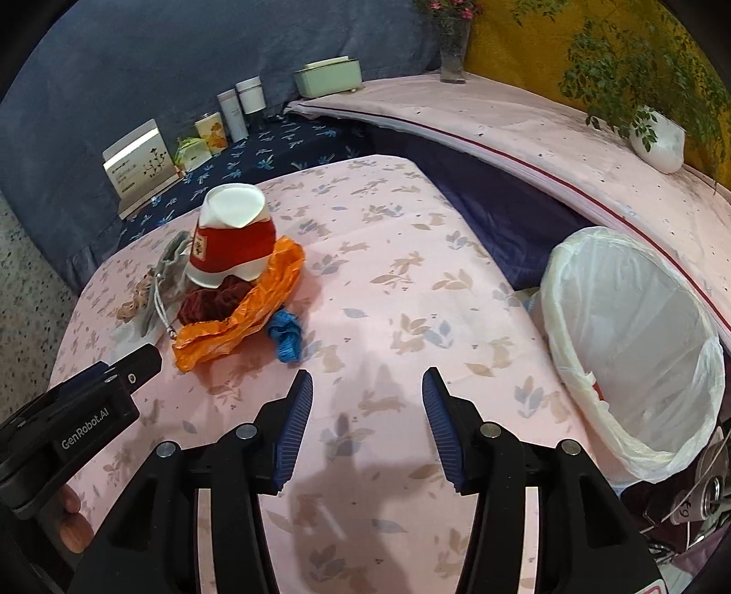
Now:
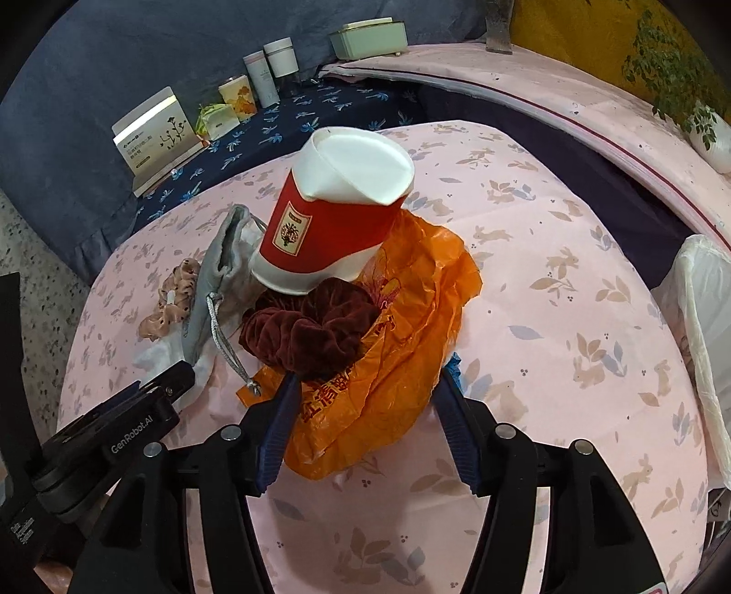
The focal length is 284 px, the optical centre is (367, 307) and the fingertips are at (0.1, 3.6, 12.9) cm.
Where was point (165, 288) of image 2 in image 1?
[137, 289]
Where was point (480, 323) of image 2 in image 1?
[322, 307]
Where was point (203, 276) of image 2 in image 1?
[155, 277]
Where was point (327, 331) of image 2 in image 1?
[212, 305]
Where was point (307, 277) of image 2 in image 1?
[215, 275]
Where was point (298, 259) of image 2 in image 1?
[206, 263]
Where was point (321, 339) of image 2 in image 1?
[212, 308]
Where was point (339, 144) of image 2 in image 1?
[224, 194]
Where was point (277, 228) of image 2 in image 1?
[193, 244]
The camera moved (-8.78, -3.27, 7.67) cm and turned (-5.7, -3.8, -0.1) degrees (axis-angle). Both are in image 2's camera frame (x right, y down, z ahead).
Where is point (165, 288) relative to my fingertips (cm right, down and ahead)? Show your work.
Match in image 1: (137, 289)
Lens distortion: too large to triangulate
Depth ≈ 19.6 cm
Right of the camera ≈ -17.2 cm
Down from the camera ≈ -1.6 cm
Offset = (right, down, depth) - fingertips = (-17.2, -1.6, 19.6) - (0.1, 3.6, 12.9) = (-17.3, -5.2, 6.7) cm
Between the fingers? no
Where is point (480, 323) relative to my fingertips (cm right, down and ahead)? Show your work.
Match in image 1: (322, 307)
Lens distortion: small
With the camera's turn undone = (322, 307) rotated by (5.7, 3.8, 0.1) degrees = (341, 279)
Shift in x = 341 - 480 = -139 px
Pixels from centre = 341 - 367 = -26 px
Depth = (focal length * move right - pixels from centre * move ahead) / shift = (284 * (-8.78) - (-26) * 7.67) / (-139) = (-2493.52 - (-199.42)) / (-139) = -2294.1 / (-139) = 16.5 cm
Right of the camera ≈ 7.0 cm
Down from the camera ≈ 1.0 cm
Offset = (right, down, depth) - fingertips = (7.0, 1.0, 16.5) - (0.1, 3.6, 12.9) = (6.9, -2.6, 3.6) cm
Between the fingers? no
